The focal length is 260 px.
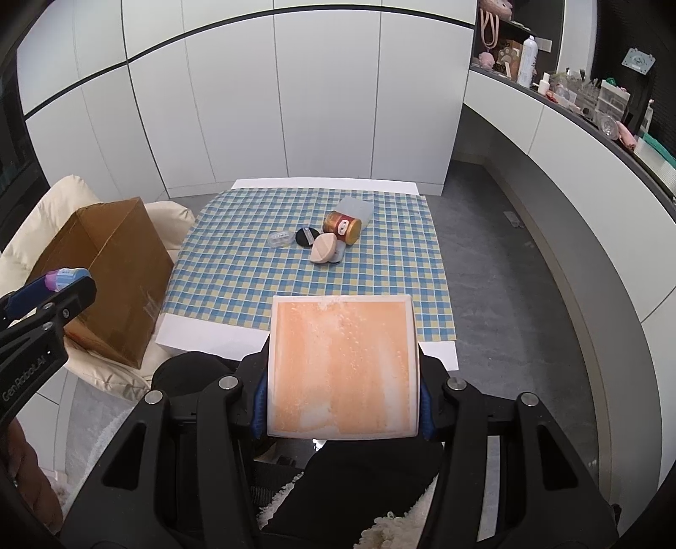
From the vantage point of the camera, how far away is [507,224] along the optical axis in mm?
1300

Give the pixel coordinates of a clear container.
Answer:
(358, 209)

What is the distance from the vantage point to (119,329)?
0.340m

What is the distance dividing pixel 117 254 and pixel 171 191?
4.618 feet

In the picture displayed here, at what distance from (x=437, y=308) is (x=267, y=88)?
118.7 centimetres

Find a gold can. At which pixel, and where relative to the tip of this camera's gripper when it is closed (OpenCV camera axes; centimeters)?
(343, 227), offset (0.7, -11.6, 37.9)

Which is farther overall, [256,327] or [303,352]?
[256,327]

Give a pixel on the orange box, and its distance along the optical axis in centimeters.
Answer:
(343, 368), 7.8 centimeters

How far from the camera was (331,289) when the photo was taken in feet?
1.543

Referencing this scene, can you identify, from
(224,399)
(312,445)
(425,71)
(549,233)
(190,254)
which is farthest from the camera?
(549,233)

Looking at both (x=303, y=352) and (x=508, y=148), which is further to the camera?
(x=508, y=148)

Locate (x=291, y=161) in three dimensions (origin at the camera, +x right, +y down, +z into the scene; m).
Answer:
(-0.258, -0.570, 1.311)

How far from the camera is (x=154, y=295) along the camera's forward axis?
45.4cm

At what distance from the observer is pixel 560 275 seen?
1000 mm

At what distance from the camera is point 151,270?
443 millimetres

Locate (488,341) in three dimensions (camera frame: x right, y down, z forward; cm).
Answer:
(57.0, 28.0, 85.6)

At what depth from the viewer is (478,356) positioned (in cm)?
81.8

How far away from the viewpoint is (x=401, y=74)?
92.2 cm

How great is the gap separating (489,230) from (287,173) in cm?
116.4

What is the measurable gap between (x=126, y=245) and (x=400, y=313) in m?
0.502
